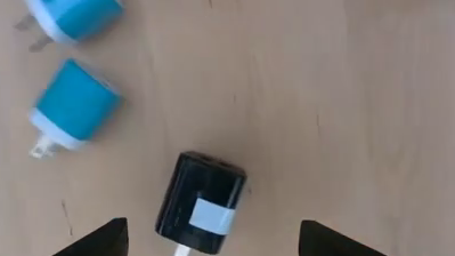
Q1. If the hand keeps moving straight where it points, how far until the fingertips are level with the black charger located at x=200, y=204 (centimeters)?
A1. 5.1

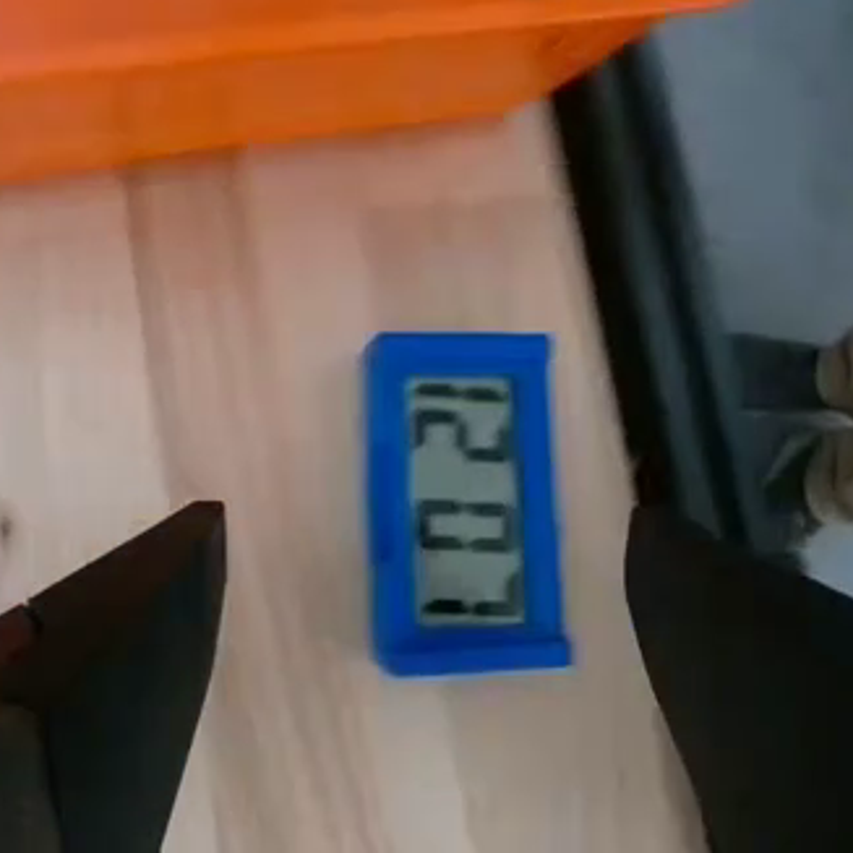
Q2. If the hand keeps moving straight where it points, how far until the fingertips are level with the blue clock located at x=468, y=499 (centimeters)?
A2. 5.1

